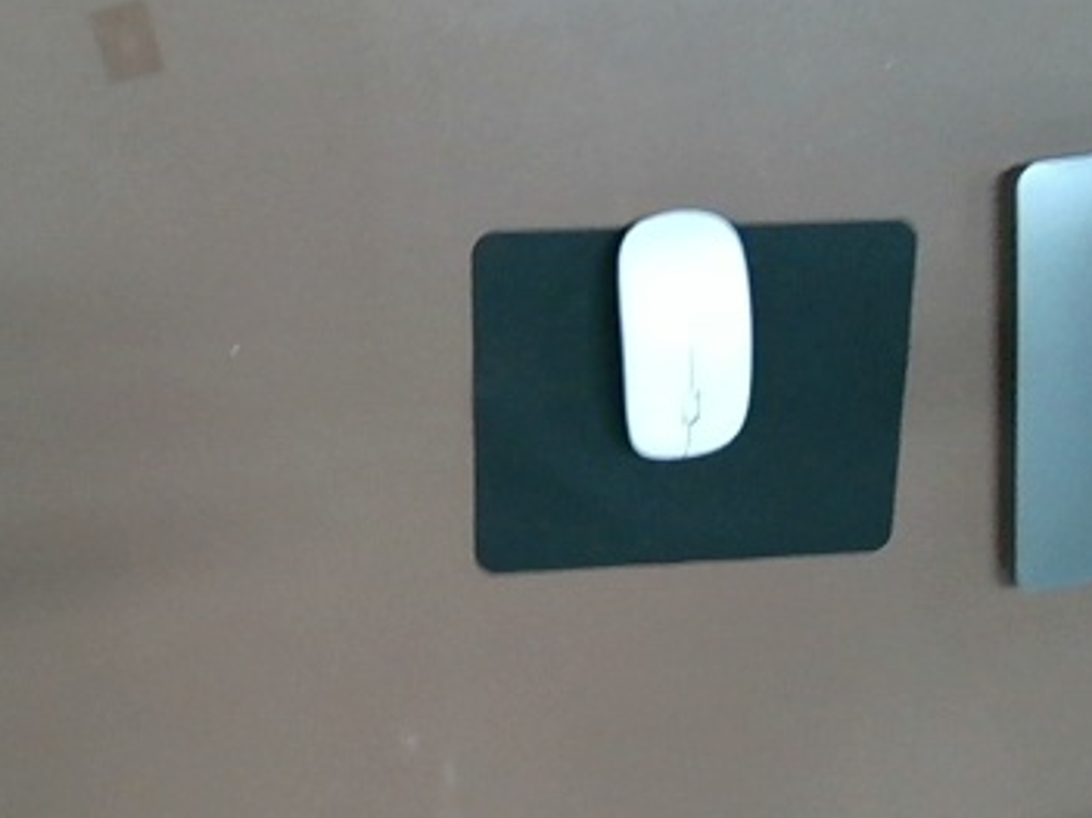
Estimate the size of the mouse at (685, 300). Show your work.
Physical size: about 11.3 cm
Edges: (681, 209), (692, 458)
Size in the image = sqrt((692 - 681)^2 + (458 - 209)^2) = 249 px
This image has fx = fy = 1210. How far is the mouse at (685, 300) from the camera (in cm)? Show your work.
Distance from the camera = focal length * physical size / size in the image = 1210 * 11.3 / 249 = 54.9 cm
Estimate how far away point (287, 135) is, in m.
0.517
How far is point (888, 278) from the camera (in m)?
0.558
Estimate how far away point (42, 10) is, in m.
0.495
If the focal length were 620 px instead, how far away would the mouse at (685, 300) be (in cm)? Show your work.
Distance from the camera = focal length * physical size / size in the image = 620 * 11.3 / 249 = 28.1 cm
